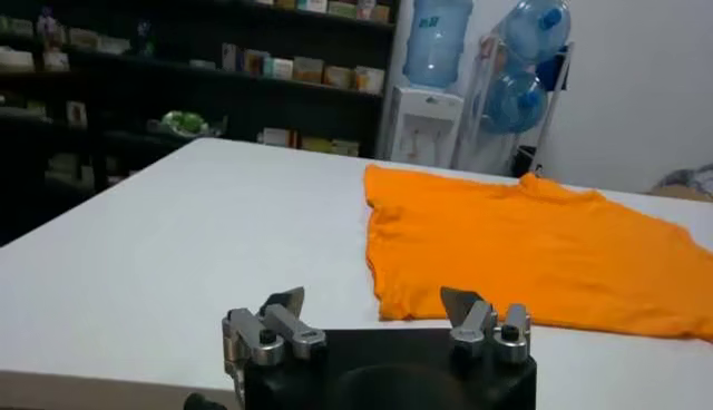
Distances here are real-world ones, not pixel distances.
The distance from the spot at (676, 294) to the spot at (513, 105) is 4 feet.
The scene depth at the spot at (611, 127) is 7 feet.
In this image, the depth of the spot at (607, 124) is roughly 7 feet.
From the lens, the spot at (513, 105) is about 5 feet away.
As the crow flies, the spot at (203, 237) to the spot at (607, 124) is 8 feet.
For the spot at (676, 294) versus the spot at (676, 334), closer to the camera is the spot at (676, 334).
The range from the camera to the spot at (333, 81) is 6 feet.
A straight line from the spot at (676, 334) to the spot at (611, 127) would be 7 feet long.
